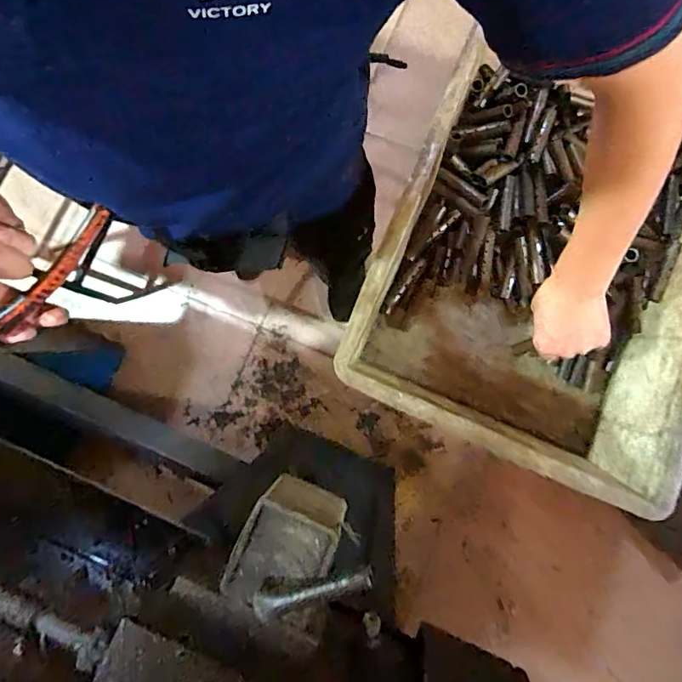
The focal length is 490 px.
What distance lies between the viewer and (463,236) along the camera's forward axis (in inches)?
22.89

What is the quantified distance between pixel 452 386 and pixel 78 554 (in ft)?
1.487

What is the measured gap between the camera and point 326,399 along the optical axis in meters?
1.328

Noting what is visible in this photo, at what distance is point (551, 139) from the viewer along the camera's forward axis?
54.9 centimetres

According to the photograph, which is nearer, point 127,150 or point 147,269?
point 127,150

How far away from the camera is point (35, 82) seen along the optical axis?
216 mm

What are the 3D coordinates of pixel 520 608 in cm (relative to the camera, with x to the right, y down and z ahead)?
(44.3, 61.6, 129.1)

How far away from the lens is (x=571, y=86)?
0.541 meters

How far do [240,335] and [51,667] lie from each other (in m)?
0.928

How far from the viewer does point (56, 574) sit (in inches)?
23.78

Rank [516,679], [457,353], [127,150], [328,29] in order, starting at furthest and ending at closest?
[457,353] > [516,679] > [127,150] > [328,29]

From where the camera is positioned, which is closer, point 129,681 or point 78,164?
point 78,164

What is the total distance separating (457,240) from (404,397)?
0.221 m

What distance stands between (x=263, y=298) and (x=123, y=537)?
807 mm

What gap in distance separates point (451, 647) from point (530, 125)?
22.20 inches

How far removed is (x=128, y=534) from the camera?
0.626 m

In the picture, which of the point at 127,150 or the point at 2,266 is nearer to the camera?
the point at 127,150

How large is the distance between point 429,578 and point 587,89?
3.736ft

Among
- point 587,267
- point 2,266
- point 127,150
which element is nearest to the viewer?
point 127,150

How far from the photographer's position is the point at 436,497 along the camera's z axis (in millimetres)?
1294

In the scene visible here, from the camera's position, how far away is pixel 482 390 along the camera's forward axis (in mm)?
642

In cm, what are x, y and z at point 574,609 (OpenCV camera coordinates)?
(57.5, 62.2, 128.1)

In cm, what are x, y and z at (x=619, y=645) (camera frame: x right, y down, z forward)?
(69.3, 72.0, 130.6)
